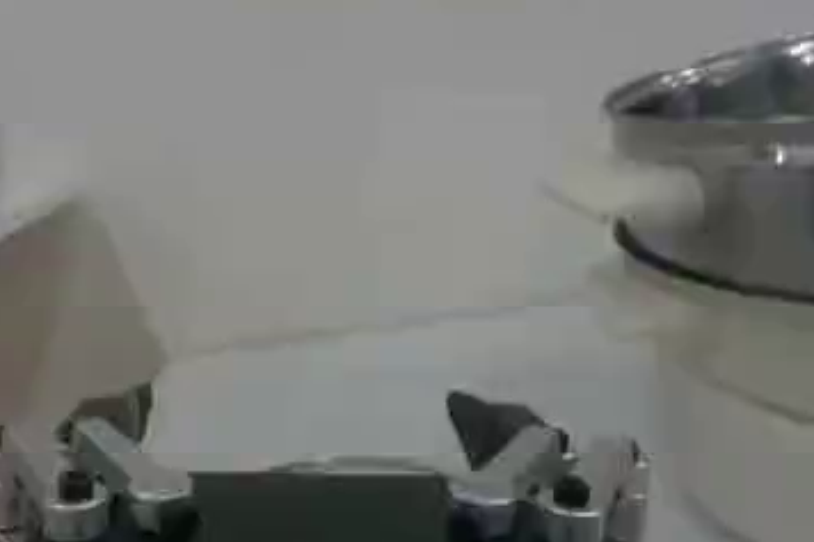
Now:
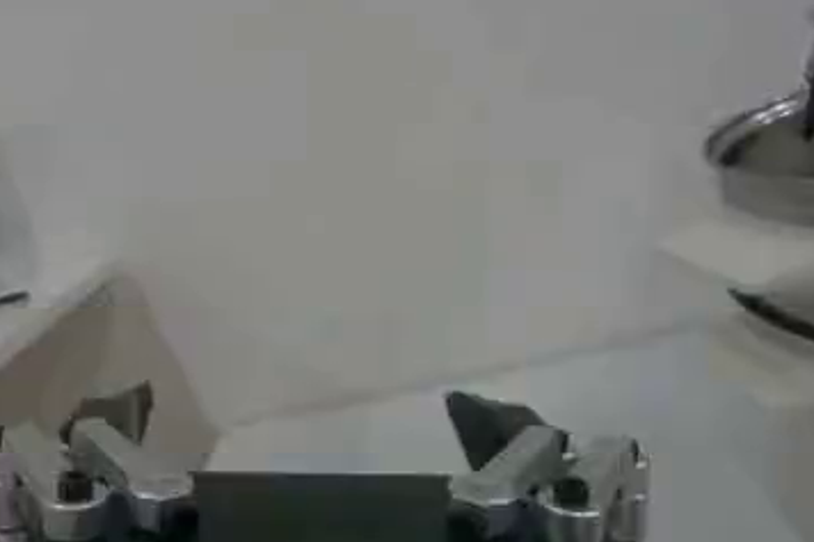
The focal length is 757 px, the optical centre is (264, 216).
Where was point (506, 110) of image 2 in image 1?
[458, 65]
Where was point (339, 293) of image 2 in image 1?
[289, 232]
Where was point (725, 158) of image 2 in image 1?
[625, 111]
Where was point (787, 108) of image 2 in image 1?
[694, 74]
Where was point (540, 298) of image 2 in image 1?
[479, 249]
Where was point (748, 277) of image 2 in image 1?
[605, 203]
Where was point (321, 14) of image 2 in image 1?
out of view
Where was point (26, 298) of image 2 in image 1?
out of view
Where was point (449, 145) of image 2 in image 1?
[402, 95]
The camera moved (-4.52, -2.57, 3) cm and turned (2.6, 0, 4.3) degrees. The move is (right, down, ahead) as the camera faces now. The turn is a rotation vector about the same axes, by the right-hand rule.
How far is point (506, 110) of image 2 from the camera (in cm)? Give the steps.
Same point in image 1: (458, 65)
Lens distortion: small
With the camera's turn undone = (458, 65) rotated by (-2.6, 0, -4.3) degrees = (446, 86)
Shift in x = 446 - 506 = -60 px
Pixels from centre = 446 - 264 = 182 px
Depth = (focal length × move right - pixels from centre × move ahead) / shift = (757 × (-4.52) - 182 × 3) / (-60) = (-3421.64 - 546) / (-60) = -3967.64 / (-60) = 66.1 cm
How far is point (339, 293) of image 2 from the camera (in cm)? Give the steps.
Same point in image 1: (289, 232)
Lens distortion: small
With the camera's turn undone = (289, 232) rotated by (-2.6, 0, -4.3) degrees = (291, 264)
Shift in x = 291 - 339 = -48 px
Pixels from centre = 291 - 264 = 27 px
Depth = (focal length × move right - pixels from centre × move ahead) / shift = (757 × (-4.52) - 27 × 3) / (-48) = (-3421.64 - 81) / (-48) = -3502.64 / (-48) = 73.0 cm
